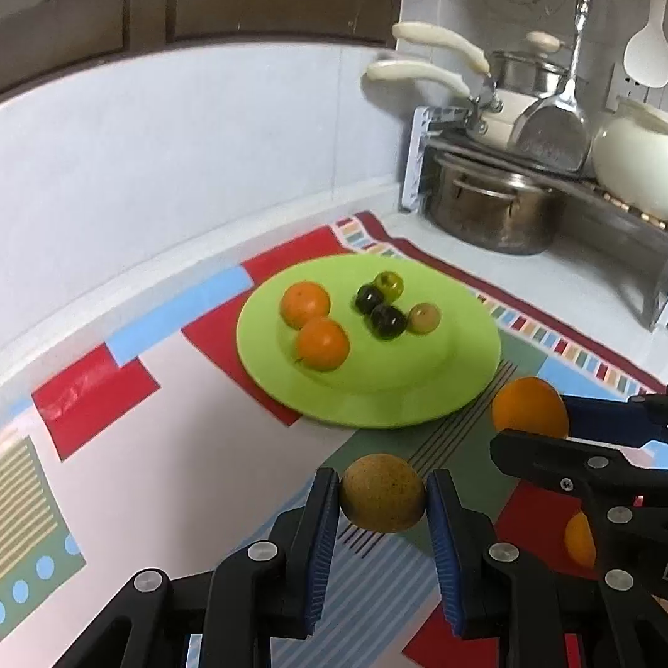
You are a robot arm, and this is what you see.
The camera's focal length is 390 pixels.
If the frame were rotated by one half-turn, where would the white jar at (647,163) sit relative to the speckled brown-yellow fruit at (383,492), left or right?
Left

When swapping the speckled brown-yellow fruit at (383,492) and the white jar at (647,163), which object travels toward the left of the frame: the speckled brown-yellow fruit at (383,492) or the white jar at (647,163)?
The white jar

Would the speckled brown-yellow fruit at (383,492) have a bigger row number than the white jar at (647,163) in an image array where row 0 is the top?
Yes

